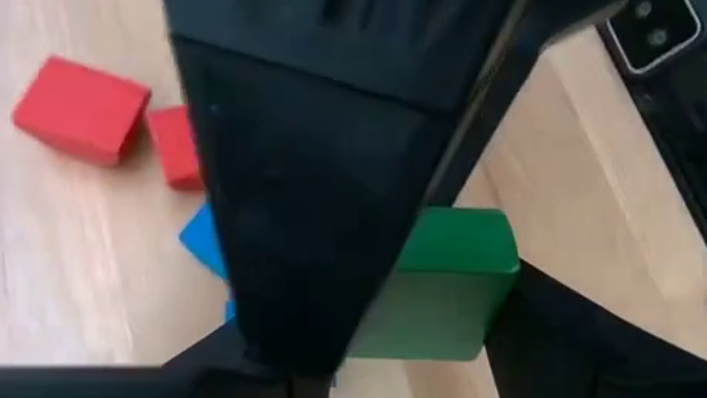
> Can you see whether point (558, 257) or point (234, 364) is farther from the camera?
point (558, 257)
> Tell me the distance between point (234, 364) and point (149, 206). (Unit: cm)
14.7
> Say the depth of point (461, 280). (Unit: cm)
8.1
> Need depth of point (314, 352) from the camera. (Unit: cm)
6.6
